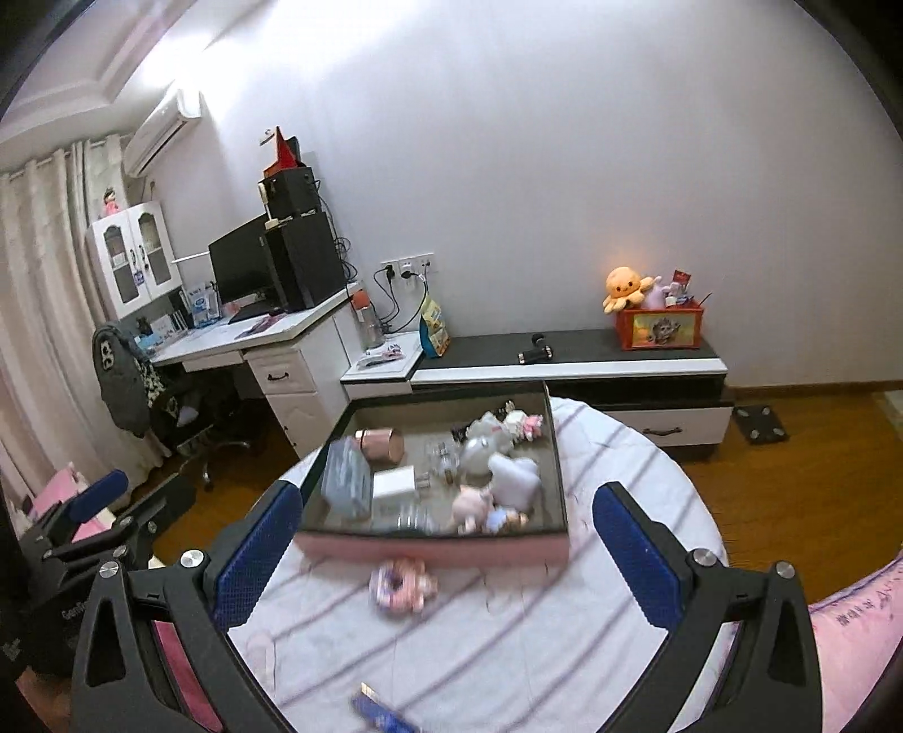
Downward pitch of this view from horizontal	28 deg
